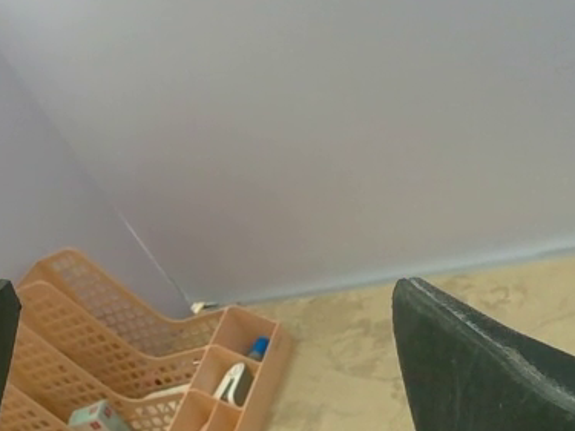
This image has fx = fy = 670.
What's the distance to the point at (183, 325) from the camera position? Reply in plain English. Looking through the camera, the point at (183, 325) is about 1.00 metres away.
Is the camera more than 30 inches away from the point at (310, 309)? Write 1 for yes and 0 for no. 1
